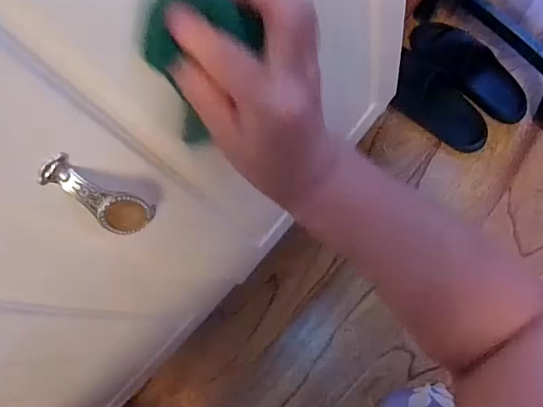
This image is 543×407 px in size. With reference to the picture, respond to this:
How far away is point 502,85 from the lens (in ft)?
2.615

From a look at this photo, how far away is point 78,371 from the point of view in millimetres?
461

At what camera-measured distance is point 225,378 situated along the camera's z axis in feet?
2.581

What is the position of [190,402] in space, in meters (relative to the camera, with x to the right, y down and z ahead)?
(-0.134, 0.348, 0.782)

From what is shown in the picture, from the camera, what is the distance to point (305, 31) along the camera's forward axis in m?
0.239

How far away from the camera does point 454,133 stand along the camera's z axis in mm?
801

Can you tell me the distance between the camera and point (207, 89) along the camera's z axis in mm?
246

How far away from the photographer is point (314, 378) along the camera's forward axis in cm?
76.5

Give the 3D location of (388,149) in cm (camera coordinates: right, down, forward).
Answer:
(20.5, -9.2, 82.3)

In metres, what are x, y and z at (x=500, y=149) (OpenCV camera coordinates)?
(0.417, -0.094, 0.797)

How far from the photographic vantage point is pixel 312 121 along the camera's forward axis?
25.9cm

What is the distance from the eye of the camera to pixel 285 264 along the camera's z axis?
817 mm
